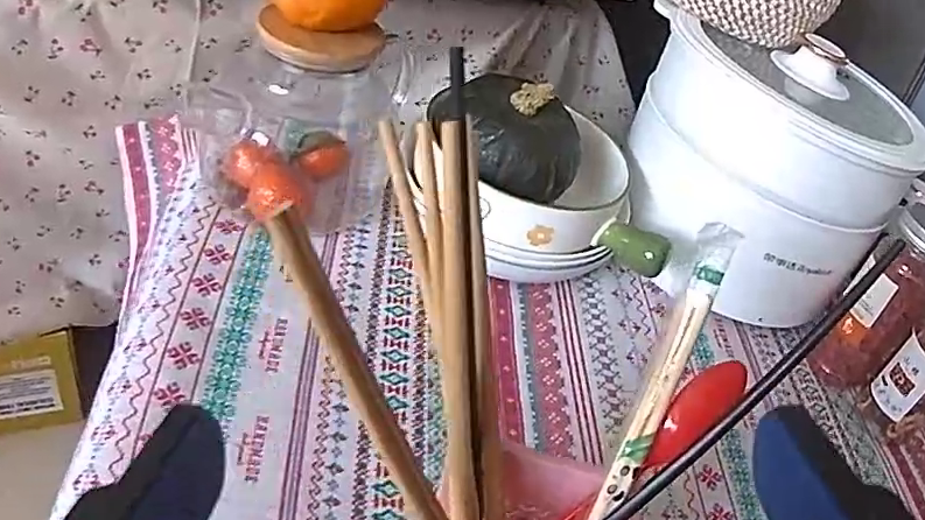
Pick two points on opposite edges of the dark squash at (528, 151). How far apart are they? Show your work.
Physical span ≈ 8.8 cm
Edge pixels: (511, 76), (540, 202)
Span in pixels = √((540 − 511)² + (202 − 76)²) = 129 px
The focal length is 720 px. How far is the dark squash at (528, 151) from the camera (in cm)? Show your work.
Depth = focal length × physical span ÷ span in pixels = 720 × 8.8 ÷ 129 = 49.1 cm
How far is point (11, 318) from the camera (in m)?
0.501
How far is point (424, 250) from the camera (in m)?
0.208
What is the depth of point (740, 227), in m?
0.467
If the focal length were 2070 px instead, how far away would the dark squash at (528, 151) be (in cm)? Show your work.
Depth = focal length × physical span ÷ span in pixels = 2070 × 8.8 ÷ 129 = 141.2 cm
